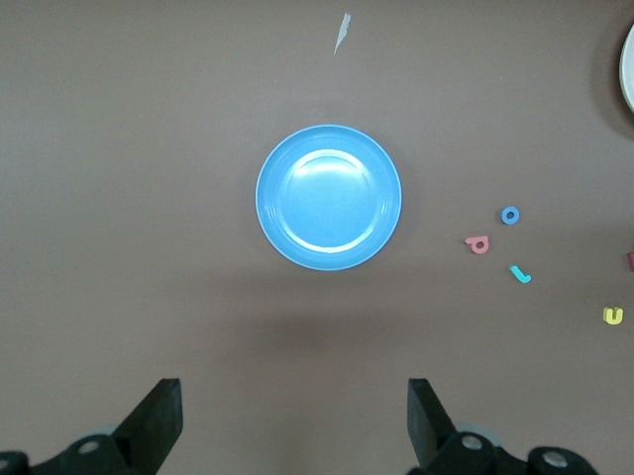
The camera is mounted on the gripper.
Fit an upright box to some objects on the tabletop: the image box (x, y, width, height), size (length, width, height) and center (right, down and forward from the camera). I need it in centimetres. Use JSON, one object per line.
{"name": "blue plate", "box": [256, 125, 145, 146], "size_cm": [19.3, 19.2, 1.9], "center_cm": [1.6, -5.3, 53.4]}

